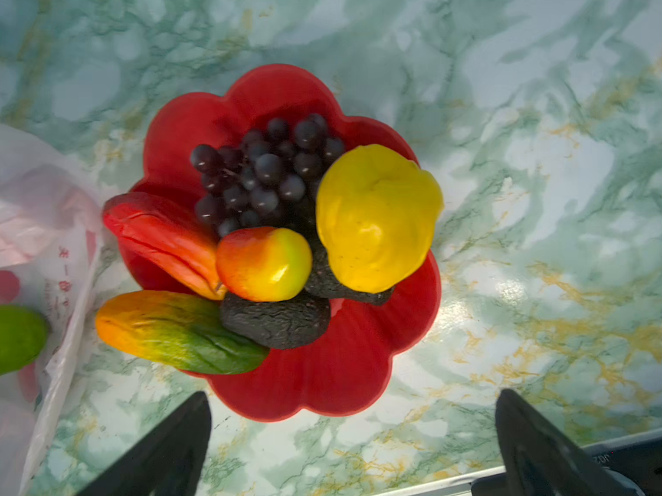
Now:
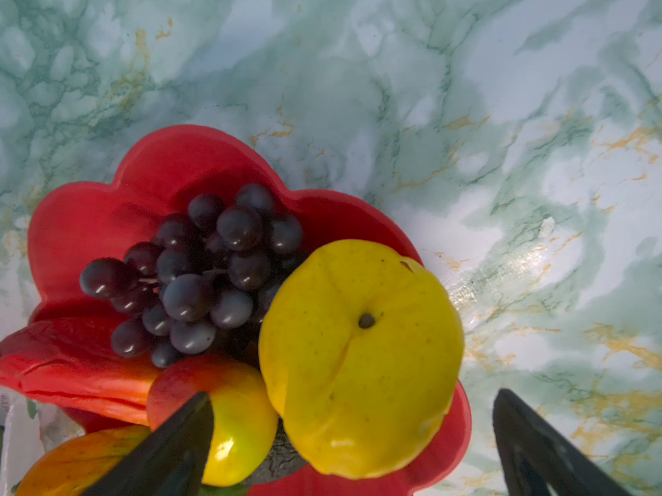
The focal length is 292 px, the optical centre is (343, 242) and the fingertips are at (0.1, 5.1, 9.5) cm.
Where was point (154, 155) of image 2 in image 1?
[257, 81]
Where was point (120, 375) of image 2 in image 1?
[192, 238]
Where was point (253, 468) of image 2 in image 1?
[292, 293]
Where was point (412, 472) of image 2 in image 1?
[392, 340]
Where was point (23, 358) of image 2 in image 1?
[130, 207]
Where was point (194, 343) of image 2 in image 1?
[265, 203]
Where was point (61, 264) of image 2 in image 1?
[163, 154]
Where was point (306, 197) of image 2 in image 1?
[355, 121]
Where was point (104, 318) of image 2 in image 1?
[180, 202]
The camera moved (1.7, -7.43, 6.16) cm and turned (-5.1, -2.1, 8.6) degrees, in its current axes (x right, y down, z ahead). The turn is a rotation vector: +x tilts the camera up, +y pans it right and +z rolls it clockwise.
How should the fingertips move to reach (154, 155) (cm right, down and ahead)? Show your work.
In image 1: (257, 81)
Lens distortion: small, but non-square pixels can throw off triangulation
Estimated depth ≈ 13.0 cm
Right of the camera ≈ -8.5 cm
Down from the camera ≈ -3.7 cm
Offset = (right, down, depth) - fingertips = (-8.5, -3.7, 13.0) - (0.1, 5.1, 9.5) = (-8.6, -8.8, 3.5) cm
Is that point where the fingertips would close? no
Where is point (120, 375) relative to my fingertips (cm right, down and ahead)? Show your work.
In image 1: (192, 238)
Lens distortion: small
With the camera's turn undone = (192, 238) rotated by (5.1, 2.1, -8.6) degrees = (204, 234)
Shift in y = 234 - 375 = -141 px
Pixels from centre = 234 - 242 = -8 px
Depth = (focal length × move down - pixels from centre × move ahead) / shift = (292 × (-7.43) - (-8) × 6.16) / (-141) = (-2169.56 - (-49.28)) / (-141) = -2120.28 / (-141) = 15.0 cm
Right of the camera ≈ -11.5 cm
Down from the camera ≈ 6.4 cm
Offset = (right, down, depth) - fingertips = (-11.5, 6.4, 15.0) - (0.1, 5.1, 9.5) = (-11.6, 1.3, 5.5) cm
Is that point where the fingertips would close? no
